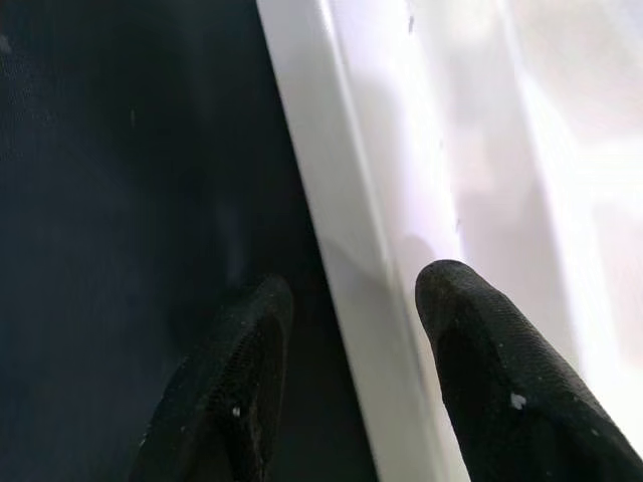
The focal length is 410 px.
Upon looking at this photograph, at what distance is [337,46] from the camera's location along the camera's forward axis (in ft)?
0.364

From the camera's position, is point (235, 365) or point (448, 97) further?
point (448, 97)

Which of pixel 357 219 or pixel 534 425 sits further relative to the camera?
pixel 357 219

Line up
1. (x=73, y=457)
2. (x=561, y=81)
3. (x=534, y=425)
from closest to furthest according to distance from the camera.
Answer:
(x=534, y=425), (x=73, y=457), (x=561, y=81)

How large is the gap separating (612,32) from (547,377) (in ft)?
0.457

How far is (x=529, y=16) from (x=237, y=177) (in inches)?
4.39

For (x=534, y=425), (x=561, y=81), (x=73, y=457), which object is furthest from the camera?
(x=561, y=81)

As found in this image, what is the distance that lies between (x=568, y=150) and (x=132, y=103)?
0.141 meters

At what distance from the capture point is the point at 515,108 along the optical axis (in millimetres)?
140

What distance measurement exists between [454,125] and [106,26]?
11.1cm

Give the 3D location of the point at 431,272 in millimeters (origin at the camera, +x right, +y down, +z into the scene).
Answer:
(26, 9, 97)

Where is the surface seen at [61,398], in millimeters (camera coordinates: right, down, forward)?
(-67, 41, 104)

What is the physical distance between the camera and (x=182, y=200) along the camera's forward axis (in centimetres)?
11.4

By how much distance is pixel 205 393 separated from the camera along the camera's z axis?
6.2 cm

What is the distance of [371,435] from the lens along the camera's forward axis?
0.381 feet

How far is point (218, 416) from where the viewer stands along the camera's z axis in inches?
2.37

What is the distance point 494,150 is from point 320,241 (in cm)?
7.4

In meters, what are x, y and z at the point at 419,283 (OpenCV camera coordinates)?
(0.024, 0.012, 0.102)

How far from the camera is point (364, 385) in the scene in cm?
11.6

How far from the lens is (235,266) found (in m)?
0.118

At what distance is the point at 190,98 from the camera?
0.388 feet

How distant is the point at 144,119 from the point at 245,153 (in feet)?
0.095
